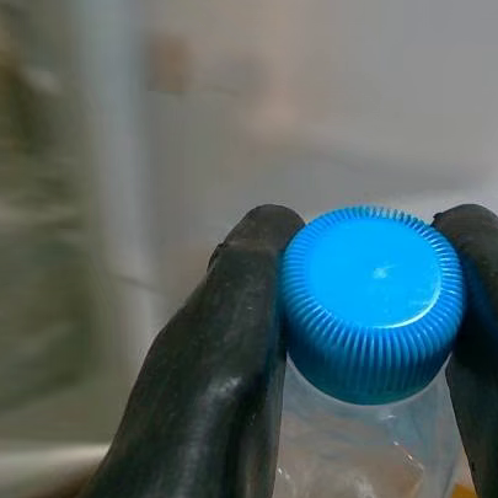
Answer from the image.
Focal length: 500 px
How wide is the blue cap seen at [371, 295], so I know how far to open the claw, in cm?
Looks like 2.6 cm.
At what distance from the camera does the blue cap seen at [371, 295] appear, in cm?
Looks like 7.2 cm.
